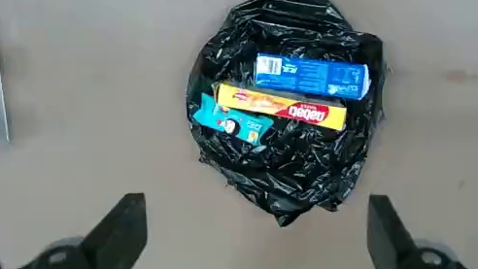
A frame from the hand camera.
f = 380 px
After a 20 cm push forward along its pointing axis, is the end effector still shy of the yellow-orange pack @ 280,106?
A. Yes
B. No
A.

How much lateral travel brings the tool tip in line with the yellow-orange pack @ 280,106?
Right 0.2 cm.

